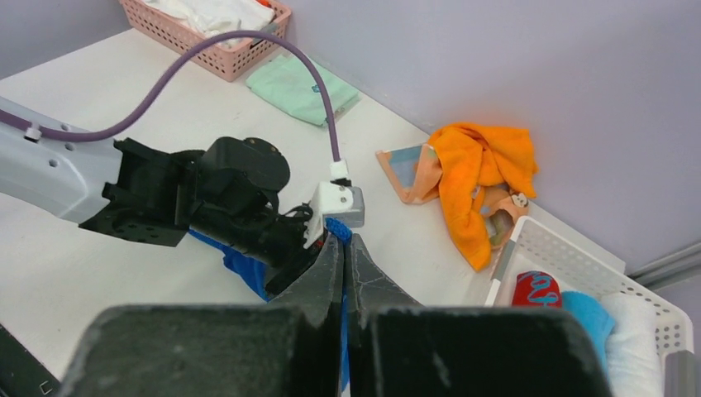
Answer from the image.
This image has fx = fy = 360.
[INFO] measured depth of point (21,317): 438 millimeters
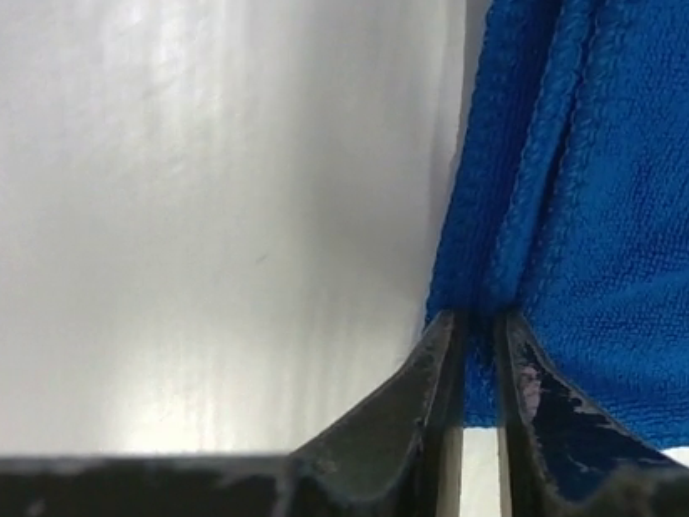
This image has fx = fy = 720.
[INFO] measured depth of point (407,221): 141 millimeters
